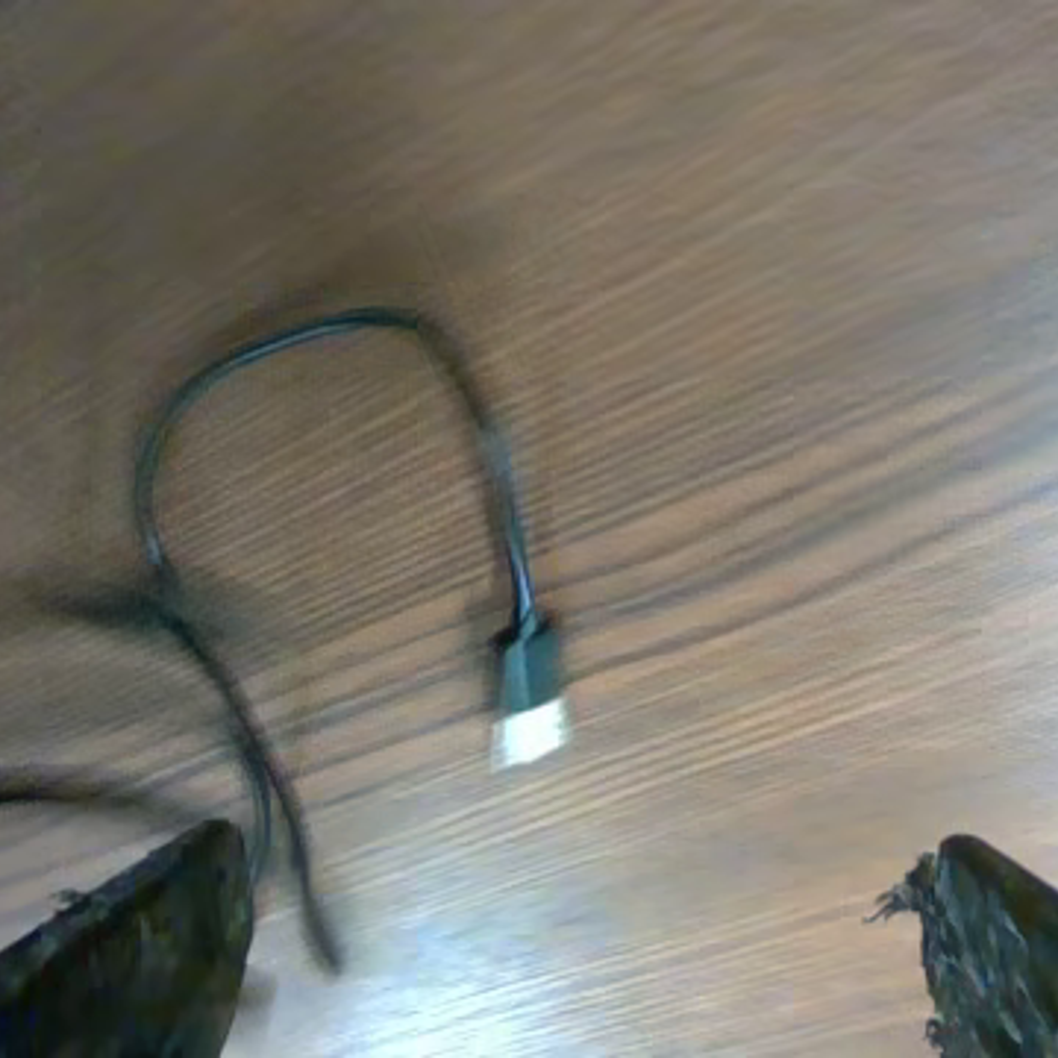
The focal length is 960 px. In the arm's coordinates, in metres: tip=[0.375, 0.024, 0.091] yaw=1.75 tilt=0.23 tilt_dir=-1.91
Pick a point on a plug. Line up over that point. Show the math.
Plug: pixel (530, 724)
Where the gripper would land: (699, 550)
Gap right in the image ≈ -0.035 m
Gap up in the image ≈ -0.043 m
Image right, in the arm's axes = (cos(yaw), sin(yaw)) = (cos(1.75), sin(1.75)) = (-0.178, 0.984)
Image up, in the arm's axes = (-sin(yaw), cos(yaw)) = (-0.984, -0.178)
Move = gap right × image right + gap up × image up = -0.035 × (-0.178, 0.984) + (-0.043) × (-0.984, -0.178) = (0.049, -0.027) m
Goal = tip + move = (0.375, 0.024) + (0.049, -0.027) = (0.424, -0.003) m
Length of the move = √(0.049² + (-0.027)²) = 0.056 m
Lined up before moving (within 0.02 m)? 0.056 ≥ 0.02, so no
